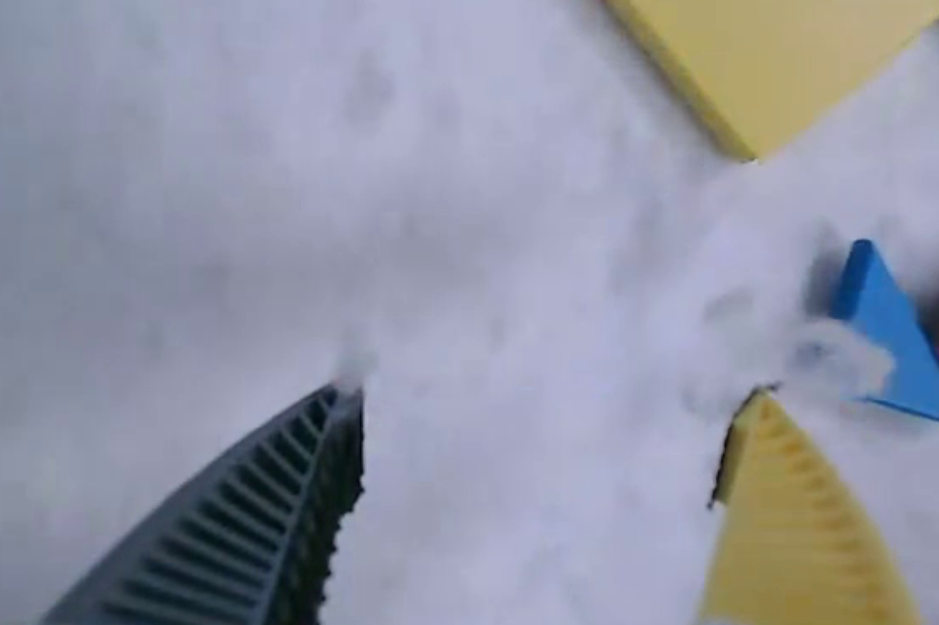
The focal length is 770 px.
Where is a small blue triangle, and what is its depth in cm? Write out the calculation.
Location: (870, 303)
Endpoints: (848, 262), (921, 416)
Apparent size = √((921 − 848)² + (416 − 262)²) = 170 px
Real size ≈ 3.3 cm
Depth = focal length × real size ÷ apparent size = 770 × 3.3 ÷ 170 = 14.9 cm
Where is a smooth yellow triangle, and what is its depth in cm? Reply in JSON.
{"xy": [762, 29], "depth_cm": 15.3}
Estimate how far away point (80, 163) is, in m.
0.165
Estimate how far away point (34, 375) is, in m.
0.167
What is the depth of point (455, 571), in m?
0.171
